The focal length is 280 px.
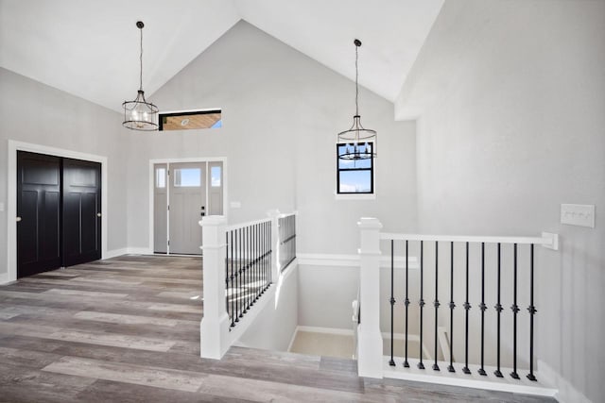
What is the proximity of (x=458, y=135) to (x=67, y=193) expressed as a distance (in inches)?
232

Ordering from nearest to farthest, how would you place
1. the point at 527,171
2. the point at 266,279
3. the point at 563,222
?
the point at 563,222
the point at 527,171
the point at 266,279

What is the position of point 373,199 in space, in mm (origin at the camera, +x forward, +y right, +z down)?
(5078, 1303, -35)

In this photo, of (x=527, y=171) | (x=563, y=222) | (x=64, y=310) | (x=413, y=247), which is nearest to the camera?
(x=563, y=222)

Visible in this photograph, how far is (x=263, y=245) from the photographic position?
3.66 meters

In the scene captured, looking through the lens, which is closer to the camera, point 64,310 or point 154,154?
point 64,310

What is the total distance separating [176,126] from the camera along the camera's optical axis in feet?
18.6

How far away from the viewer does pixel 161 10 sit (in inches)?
164

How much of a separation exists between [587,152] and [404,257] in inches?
150

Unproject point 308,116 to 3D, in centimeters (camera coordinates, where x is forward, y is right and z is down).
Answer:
(523, 12, -160)

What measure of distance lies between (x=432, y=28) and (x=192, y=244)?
5196 mm

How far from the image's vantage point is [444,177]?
3.45 m

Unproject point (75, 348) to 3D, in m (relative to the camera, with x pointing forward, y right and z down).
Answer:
(2.18, -1.78, 1.15)

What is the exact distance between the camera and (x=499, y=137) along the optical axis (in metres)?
2.20

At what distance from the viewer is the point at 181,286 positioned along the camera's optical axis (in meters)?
3.70

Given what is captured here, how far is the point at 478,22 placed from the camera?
2.12 m

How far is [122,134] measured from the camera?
5.70 meters

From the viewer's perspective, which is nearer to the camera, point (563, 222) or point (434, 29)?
point (563, 222)

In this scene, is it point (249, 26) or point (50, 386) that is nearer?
point (50, 386)

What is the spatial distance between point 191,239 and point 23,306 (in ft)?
9.00

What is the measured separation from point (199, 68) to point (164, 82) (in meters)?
0.80

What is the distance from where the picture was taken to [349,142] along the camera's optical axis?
5.04 m

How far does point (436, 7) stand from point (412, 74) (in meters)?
1.18
